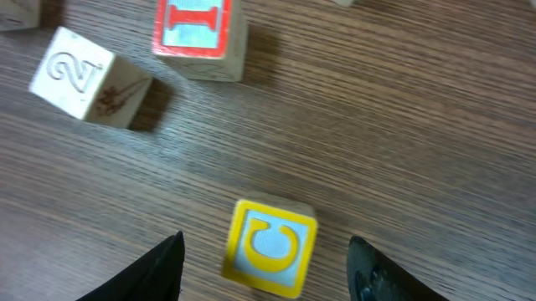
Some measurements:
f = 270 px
[INFO] the red-faced cube at pixel column 199, row 38 approach depth from the gripper tips: 37 millimeters
[INFO] hand-frame displacement to the yellow cube at pixel column 274, row 225: right: 3 millimeters, up: 8 millimeters, forward: 4 millimeters
[INFO] the red-faced cube at pixel column 199, row 38 left-right relation to gripper: left
[INFO] the red-faced cube at pixel column 199, row 38 above/below tool axis (wrist cam): up: 67 millimeters
